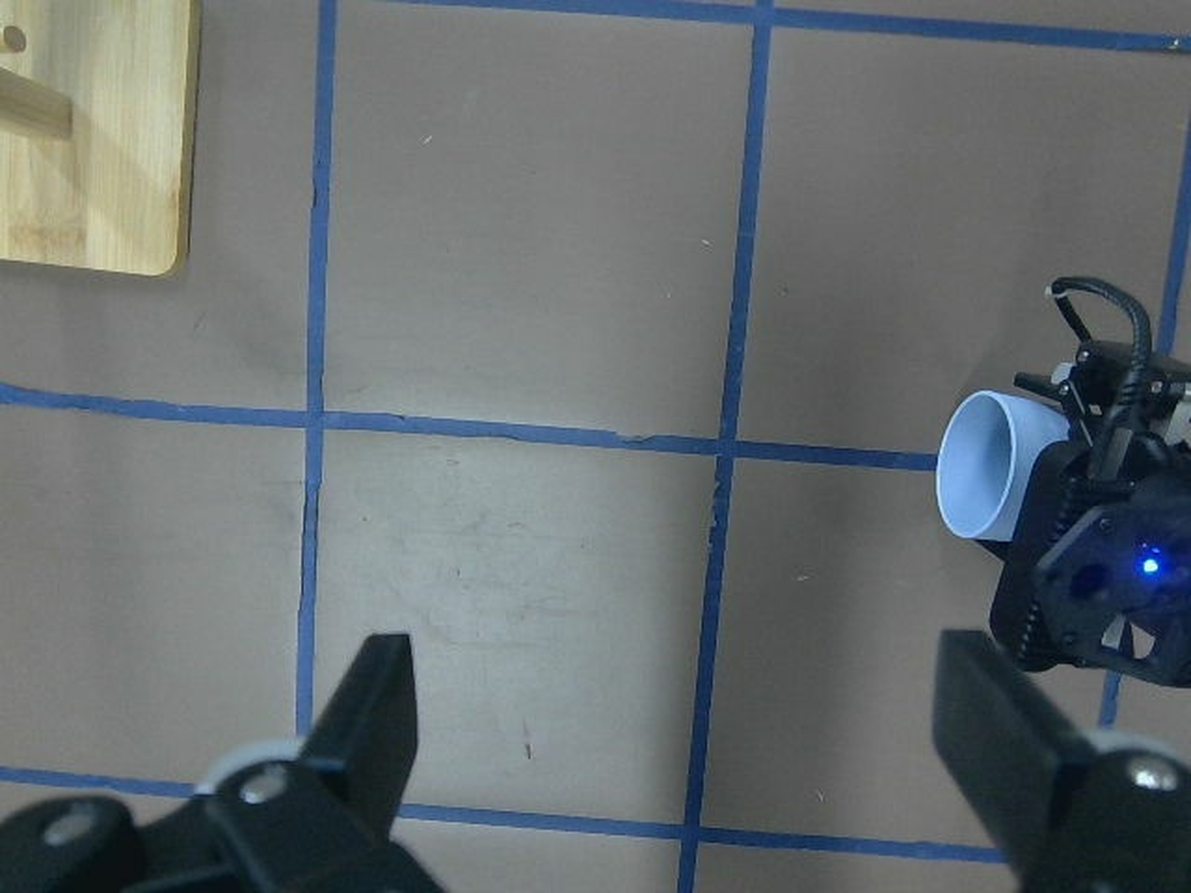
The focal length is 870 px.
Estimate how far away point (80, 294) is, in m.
0.50
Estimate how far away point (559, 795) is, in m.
0.52
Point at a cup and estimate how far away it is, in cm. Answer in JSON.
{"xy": [994, 438], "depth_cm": 47.1}
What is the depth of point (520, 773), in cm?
52.2
